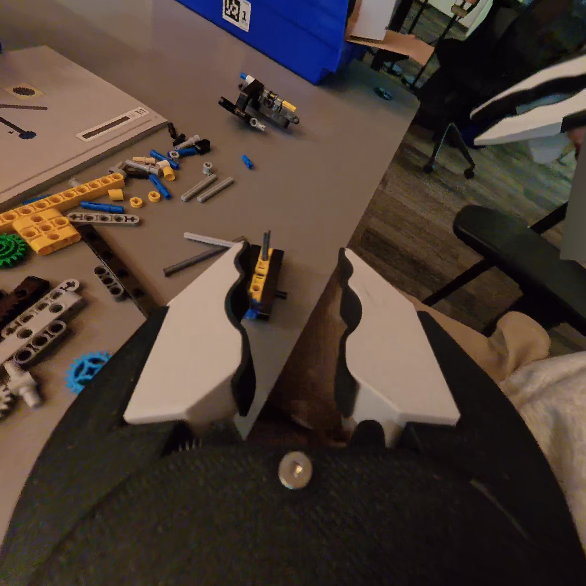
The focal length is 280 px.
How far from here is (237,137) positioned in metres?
0.274

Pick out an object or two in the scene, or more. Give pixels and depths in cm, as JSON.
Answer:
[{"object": "grey sleeve", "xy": [585, 450], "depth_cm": 16.8}, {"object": "small yellow-and-black assembly", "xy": [263, 276], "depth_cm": 18.9}, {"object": "blue bin", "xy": [273, 11], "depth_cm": 33.3}]

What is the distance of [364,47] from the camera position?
416 mm

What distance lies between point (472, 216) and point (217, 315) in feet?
1.143

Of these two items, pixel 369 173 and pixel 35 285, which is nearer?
pixel 35 285

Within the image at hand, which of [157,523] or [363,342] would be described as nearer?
[157,523]

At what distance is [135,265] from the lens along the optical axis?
0.596 feet

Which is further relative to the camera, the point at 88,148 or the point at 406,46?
the point at 406,46

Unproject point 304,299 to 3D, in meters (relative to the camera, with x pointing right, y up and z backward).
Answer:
(0.009, -0.004, -0.208)

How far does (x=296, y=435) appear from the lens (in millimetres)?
171

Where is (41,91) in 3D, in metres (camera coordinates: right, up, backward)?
(-0.197, 0.159, -0.220)

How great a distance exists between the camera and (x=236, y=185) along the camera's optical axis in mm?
243

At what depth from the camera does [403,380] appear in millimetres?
71

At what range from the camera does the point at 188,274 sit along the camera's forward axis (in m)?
0.190

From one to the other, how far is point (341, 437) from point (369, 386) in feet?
0.419

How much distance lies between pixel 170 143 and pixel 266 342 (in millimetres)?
194

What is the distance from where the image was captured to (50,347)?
14.6 centimetres

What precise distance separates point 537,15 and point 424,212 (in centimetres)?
130.0
